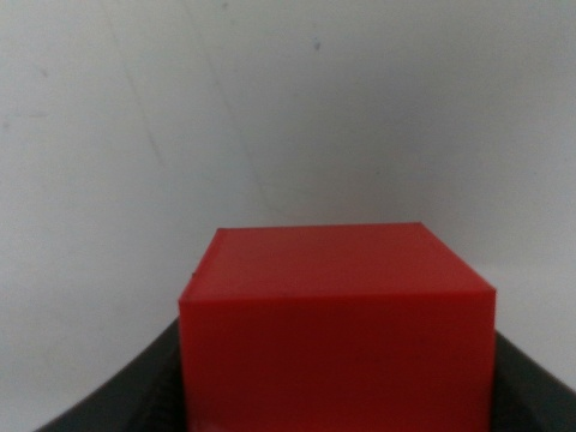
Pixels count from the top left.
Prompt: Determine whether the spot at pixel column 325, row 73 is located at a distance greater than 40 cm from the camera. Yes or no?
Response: No

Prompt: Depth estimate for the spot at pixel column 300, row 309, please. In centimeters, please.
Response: 8.8 cm

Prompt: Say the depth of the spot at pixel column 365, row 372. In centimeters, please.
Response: 8.9 cm

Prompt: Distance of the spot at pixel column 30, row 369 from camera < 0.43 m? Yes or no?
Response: Yes

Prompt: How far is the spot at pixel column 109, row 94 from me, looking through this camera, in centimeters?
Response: 16.4 cm

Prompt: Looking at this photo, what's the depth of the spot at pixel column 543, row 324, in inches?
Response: 6.9 in

